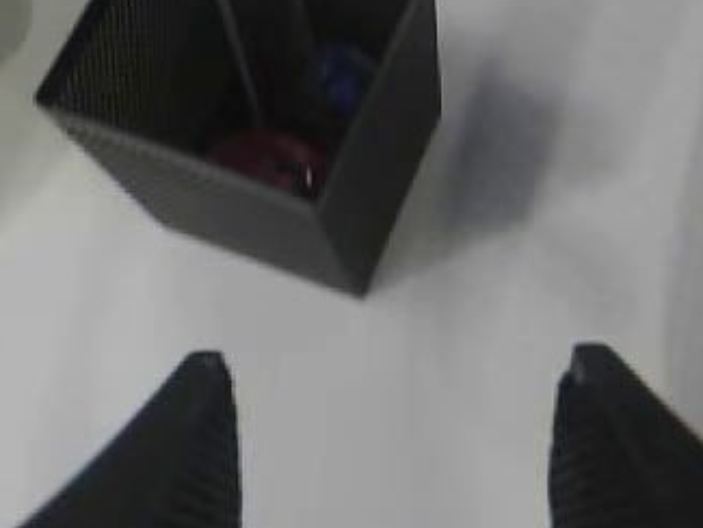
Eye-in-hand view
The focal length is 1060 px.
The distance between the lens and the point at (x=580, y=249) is 0.334 meters.
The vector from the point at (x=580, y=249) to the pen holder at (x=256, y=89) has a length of 0.116 meters.
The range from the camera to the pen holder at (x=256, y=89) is 0.339 meters.
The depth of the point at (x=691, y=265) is 0.329 meters.
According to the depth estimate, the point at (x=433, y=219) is 0.342 meters from the camera.
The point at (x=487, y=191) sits 0.342 meters from the camera.
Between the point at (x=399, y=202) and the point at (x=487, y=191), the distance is 0.030 meters.
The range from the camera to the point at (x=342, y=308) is 0.337 meters.
